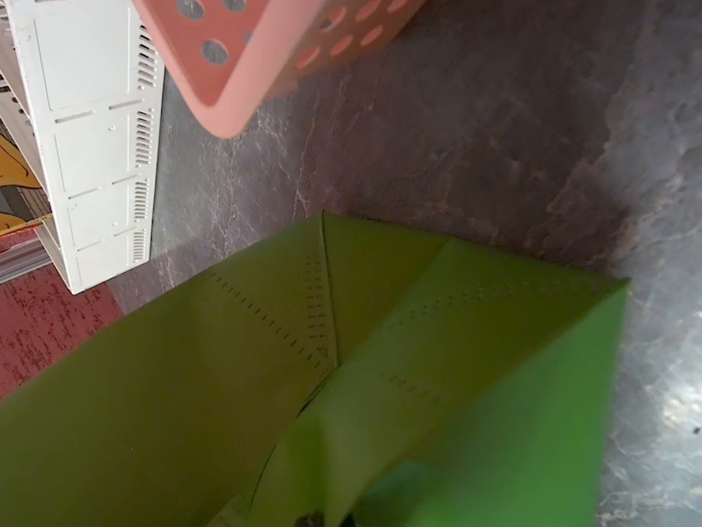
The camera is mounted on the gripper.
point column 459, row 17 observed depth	15.7 centimeters
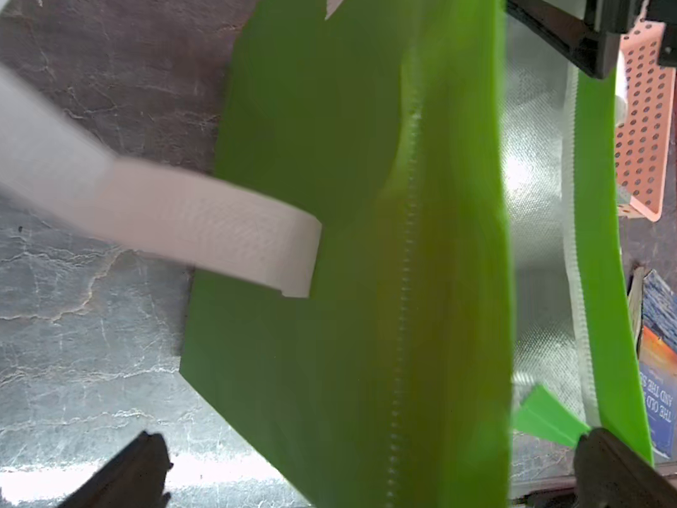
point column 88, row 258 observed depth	30.3 centimeters
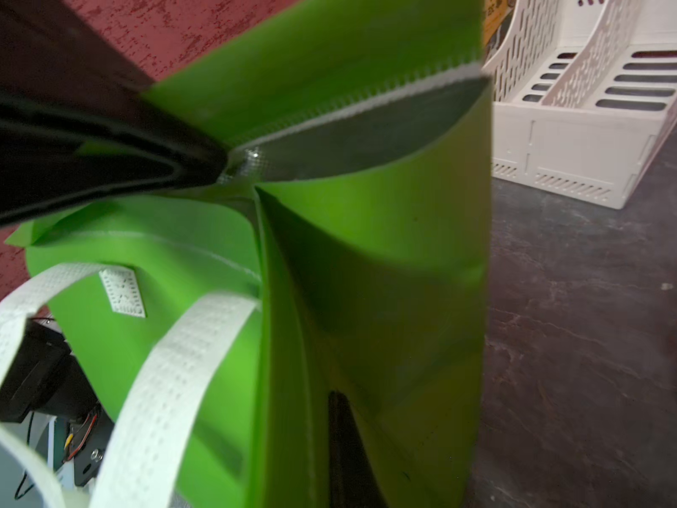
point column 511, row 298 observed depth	26.8 centimeters
